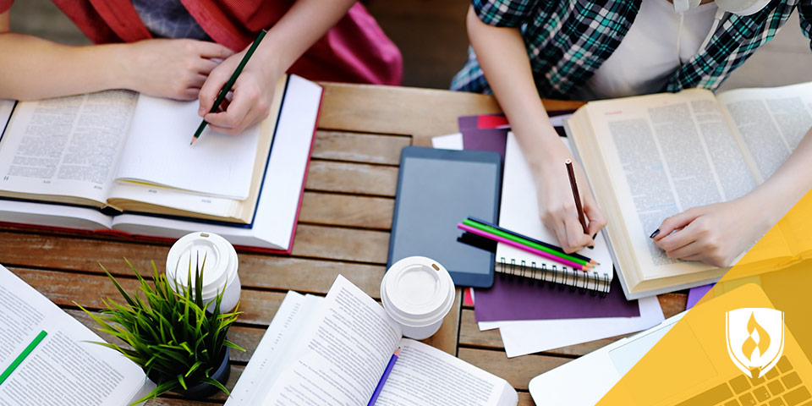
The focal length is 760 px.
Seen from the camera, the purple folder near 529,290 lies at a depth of 95 cm.
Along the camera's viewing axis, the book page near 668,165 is 98 cm out.
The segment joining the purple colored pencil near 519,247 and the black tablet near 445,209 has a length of 11 cm.
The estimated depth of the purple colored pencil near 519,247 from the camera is 95 cm.
